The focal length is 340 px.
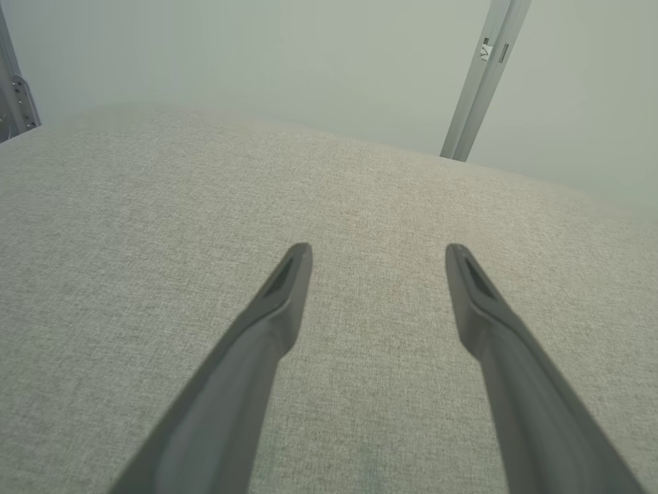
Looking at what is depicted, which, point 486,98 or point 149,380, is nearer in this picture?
point 149,380

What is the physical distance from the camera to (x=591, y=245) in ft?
0.952

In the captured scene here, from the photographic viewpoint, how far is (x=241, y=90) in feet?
2.203

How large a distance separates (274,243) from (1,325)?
5.70 inches

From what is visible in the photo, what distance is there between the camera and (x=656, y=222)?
36.1 cm

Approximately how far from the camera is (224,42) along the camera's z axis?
0.609 metres

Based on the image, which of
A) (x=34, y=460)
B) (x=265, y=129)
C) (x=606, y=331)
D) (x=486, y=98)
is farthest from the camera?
(x=486, y=98)

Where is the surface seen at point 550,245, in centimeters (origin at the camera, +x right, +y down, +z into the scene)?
(19.6, -0.1, 27.7)

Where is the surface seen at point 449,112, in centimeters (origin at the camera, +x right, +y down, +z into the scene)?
(24.6, -27.5, 65.7)

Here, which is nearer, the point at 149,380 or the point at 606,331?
the point at 149,380

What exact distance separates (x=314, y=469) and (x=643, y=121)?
2.909 feet

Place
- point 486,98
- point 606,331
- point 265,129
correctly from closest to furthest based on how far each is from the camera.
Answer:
point 606,331, point 265,129, point 486,98

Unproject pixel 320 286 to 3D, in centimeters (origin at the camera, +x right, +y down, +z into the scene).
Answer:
(-0.5, 2.5, 21.3)

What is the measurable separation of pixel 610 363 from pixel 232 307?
0.235m

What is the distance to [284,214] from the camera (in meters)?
0.263

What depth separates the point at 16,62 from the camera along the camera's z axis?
677 mm

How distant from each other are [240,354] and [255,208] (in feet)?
0.657

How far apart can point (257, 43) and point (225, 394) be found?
0.674m

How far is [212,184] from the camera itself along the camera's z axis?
28.3 cm

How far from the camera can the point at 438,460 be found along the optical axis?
0.495ft

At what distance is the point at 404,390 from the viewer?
0.561 feet

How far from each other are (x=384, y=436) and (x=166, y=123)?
356 mm

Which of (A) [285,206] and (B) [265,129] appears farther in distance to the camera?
(B) [265,129]
